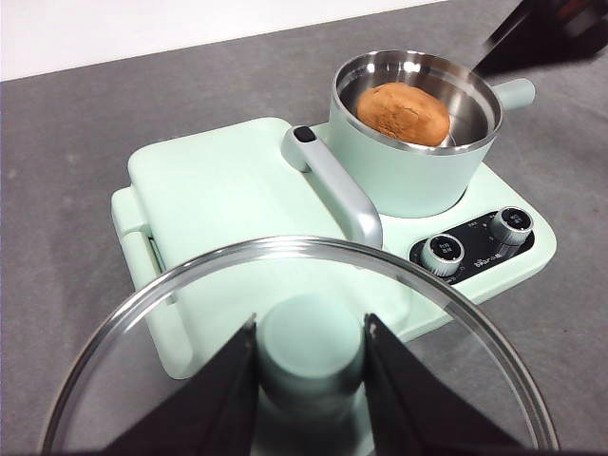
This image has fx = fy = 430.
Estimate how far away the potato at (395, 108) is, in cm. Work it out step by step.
Real span ~ 9.2 cm
Opposite edges: (359, 96), (450, 128)
Span in the image = sqrt((450 - 359)**2 + (128 - 96)**2) = 96 px
Distance from the camera = focal length * real span / span in the image = 430 * 9.2 / 96 = 41.2 cm
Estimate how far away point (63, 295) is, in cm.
39.6
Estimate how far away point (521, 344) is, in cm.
40.1
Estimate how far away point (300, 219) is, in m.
0.36
